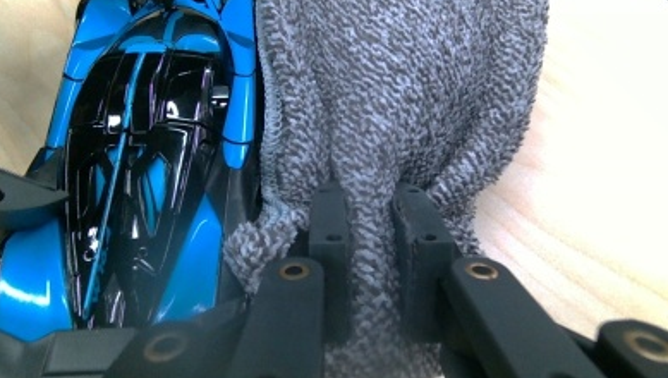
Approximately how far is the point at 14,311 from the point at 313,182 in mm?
73

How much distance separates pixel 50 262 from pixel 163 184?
0.104 feet

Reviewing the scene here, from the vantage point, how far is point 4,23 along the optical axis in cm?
15.6

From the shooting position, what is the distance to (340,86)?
91 millimetres

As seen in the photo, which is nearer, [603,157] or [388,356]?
[388,356]

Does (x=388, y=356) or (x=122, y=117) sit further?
(x=122, y=117)

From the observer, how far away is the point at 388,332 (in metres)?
0.078

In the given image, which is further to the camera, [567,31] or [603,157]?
[567,31]

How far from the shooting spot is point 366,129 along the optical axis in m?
0.086

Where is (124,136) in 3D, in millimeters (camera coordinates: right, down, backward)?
(-55, -14, -98)

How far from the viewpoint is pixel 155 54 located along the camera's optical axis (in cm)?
10.8

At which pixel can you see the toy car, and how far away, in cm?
(141,157), 9.7 cm

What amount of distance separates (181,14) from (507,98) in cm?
11.1

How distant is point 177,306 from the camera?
0.279 ft

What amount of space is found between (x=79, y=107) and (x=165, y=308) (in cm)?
6.3

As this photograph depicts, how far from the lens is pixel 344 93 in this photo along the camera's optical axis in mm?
90

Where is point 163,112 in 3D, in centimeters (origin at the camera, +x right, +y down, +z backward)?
(-4.6, -2.1, -10.1)

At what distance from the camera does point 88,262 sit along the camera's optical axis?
8.9 cm
